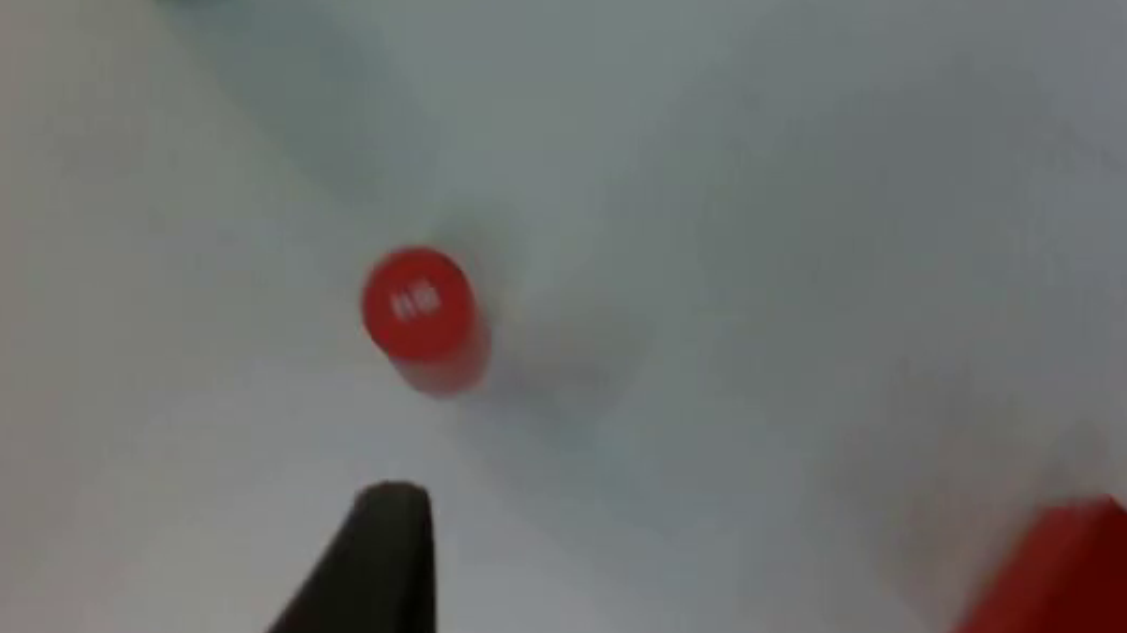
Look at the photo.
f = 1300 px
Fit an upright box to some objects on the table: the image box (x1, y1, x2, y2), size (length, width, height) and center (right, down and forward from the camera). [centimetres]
1. red cylinder: [363, 247, 487, 395]; [3.2, 2.7, 6.4]; [-3.6, 0.4, 35.2] cm

